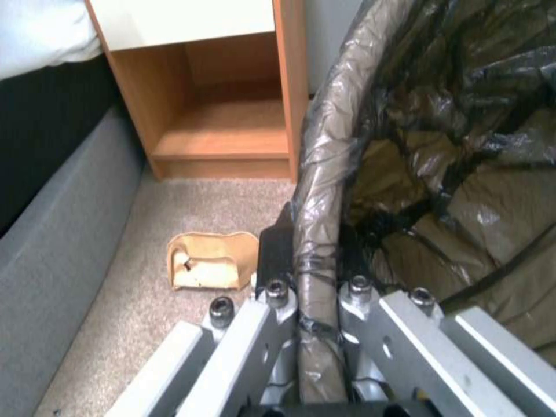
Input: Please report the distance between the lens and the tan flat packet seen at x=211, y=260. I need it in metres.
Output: The depth is 0.575m.
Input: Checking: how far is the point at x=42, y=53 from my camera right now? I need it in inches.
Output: Somewhere near 19.1in.
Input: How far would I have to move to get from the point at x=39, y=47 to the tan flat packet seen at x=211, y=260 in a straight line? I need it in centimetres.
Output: Just about 39.9cm.
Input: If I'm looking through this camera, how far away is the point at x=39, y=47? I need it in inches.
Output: I'd estimate 18.9in.
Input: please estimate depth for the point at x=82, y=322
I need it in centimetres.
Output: The point at x=82, y=322 sits about 57.8cm away.
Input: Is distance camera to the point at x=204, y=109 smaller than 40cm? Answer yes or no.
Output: no
